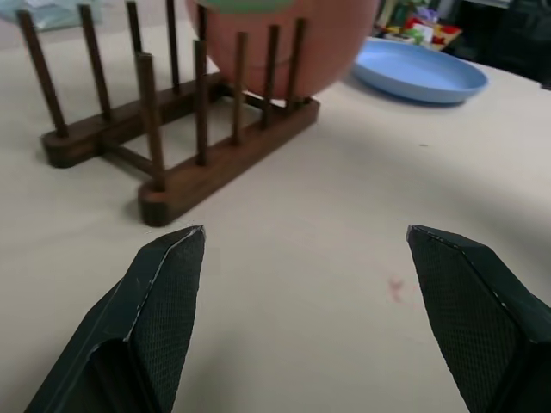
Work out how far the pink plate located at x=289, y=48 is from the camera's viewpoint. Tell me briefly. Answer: Somewhere near 0.278 m.
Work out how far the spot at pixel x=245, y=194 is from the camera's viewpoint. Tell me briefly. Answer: Somewhere near 0.246 m.
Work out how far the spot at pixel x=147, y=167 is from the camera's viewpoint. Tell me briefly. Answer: Somewhere near 0.236 m.
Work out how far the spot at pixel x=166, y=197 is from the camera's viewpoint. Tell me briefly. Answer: Somewhere near 0.205 m.
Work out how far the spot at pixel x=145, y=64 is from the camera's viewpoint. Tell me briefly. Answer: Somewhere near 0.161 m.
